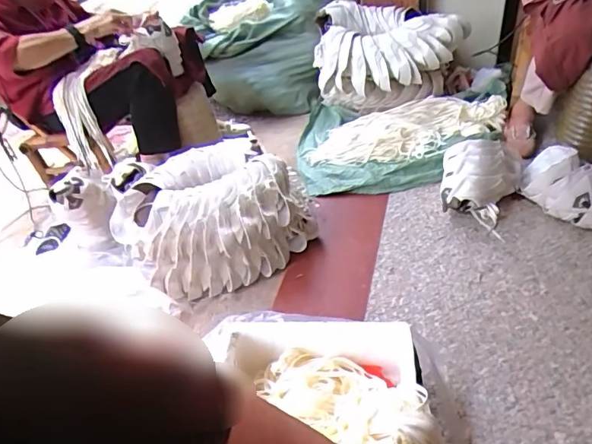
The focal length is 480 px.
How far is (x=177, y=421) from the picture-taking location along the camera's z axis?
0.908ft

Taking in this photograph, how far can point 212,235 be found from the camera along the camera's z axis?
3.654 ft

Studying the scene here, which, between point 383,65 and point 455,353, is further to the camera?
point 383,65

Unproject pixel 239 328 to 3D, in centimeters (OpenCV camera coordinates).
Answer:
(-10.1, 19.3, 87.7)

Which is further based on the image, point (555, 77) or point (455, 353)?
point (555, 77)

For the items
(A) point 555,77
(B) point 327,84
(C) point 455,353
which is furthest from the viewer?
(B) point 327,84

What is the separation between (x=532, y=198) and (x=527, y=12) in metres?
0.550

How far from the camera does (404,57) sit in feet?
4.772

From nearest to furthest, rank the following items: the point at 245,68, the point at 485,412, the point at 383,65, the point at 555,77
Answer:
the point at 485,412 → the point at 555,77 → the point at 383,65 → the point at 245,68

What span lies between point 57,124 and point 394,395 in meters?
1.454

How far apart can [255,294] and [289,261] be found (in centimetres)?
12.0

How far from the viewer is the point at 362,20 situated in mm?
1577

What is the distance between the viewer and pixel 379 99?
1.573 meters

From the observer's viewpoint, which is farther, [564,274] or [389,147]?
[389,147]

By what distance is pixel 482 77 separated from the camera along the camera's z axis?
61.92 inches

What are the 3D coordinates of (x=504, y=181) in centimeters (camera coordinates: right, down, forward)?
(53.1, -10.3, 117.6)

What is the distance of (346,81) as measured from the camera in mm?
1587

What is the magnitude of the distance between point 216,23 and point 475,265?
1895mm

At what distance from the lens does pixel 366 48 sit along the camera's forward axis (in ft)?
4.891

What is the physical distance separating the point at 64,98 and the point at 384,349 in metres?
1.360

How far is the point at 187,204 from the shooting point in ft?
3.705

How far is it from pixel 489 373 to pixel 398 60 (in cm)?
98.2

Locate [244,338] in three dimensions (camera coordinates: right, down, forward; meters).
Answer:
(-0.092, 0.210, 0.867)
